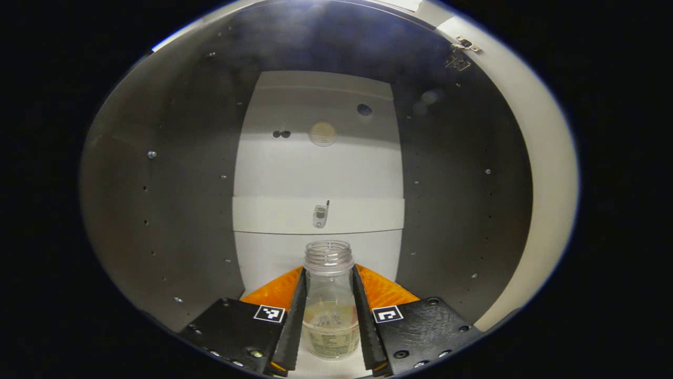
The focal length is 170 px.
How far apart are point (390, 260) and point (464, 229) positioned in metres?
0.19

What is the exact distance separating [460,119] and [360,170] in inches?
8.00

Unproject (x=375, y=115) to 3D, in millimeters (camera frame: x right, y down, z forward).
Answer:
(88, -185, 322)

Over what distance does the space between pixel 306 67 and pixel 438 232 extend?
0.47 m

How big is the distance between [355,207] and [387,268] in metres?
0.17

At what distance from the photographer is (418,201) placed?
27.9 centimetres

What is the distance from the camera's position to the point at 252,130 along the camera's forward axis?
0.908 feet

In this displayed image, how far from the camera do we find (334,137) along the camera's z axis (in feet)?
1.00

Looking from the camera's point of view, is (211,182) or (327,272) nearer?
(327,272)

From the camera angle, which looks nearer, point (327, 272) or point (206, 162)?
point (327, 272)

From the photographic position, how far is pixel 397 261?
32.0 centimetres

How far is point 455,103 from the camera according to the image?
0.535 ft

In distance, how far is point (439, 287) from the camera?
0.621 ft

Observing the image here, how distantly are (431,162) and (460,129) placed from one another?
8.7 cm

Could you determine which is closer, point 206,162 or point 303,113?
point 206,162

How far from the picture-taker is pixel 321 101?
303 mm

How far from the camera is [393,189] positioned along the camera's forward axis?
319 mm

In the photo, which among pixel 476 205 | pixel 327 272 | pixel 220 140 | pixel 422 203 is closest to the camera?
pixel 327 272

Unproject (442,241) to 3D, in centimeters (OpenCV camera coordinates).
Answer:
(16.5, 8.8, 20.8)

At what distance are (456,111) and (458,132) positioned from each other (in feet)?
0.12

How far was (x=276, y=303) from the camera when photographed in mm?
79

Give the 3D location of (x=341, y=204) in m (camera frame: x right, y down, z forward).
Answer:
(0.012, 0.028, 0.299)

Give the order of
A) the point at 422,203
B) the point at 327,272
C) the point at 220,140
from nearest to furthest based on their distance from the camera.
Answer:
the point at 327,272 → the point at 220,140 → the point at 422,203
